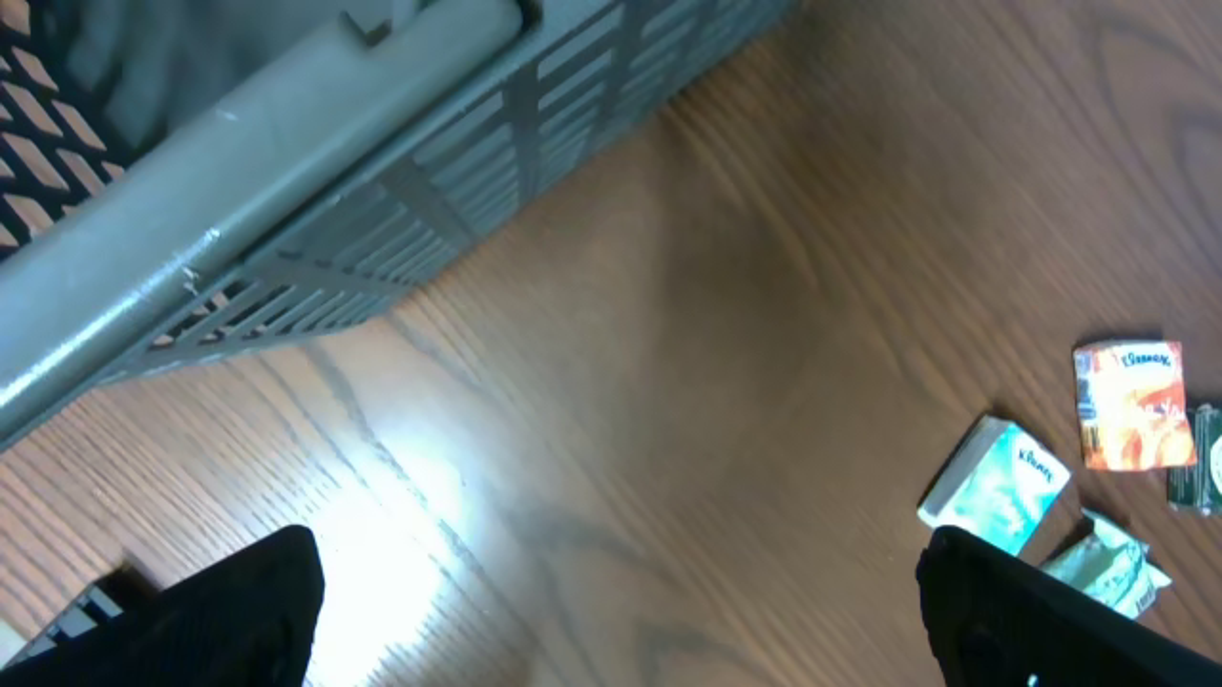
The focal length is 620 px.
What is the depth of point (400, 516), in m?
0.343
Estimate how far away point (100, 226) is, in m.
0.105
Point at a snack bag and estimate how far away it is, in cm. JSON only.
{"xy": [1131, 371], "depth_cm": 35.4}
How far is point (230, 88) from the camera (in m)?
0.325
